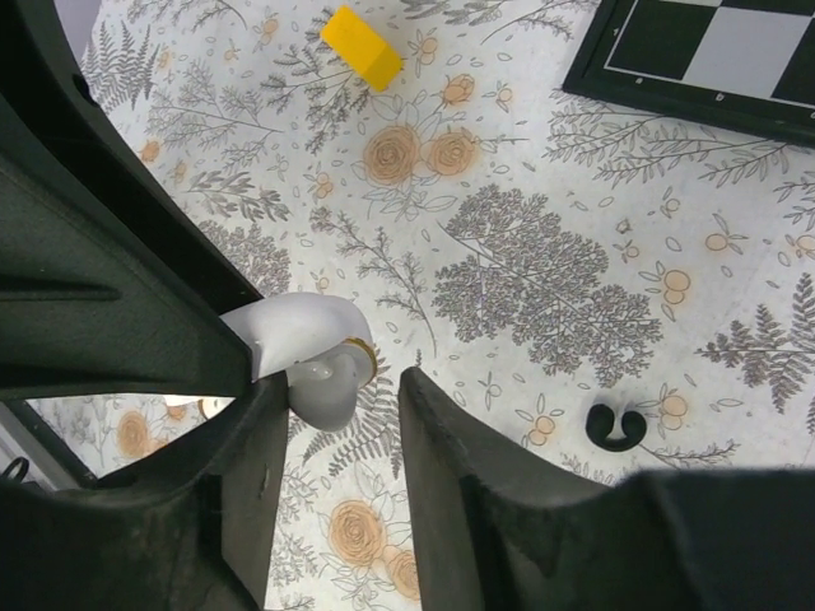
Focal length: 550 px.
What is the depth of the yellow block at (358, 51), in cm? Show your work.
Actual size ≈ 2.4 cm
Edges: (348, 63), (376, 33)
Size in pixels = √((376 − 348)² + (63 − 33)²) = 41 px
Distance from the camera = focal length × actual size / size in pixels = 550 × 2.4 / 41 = 32.2 cm
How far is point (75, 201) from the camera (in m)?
0.110
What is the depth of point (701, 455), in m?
0.253
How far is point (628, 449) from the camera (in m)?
0.265
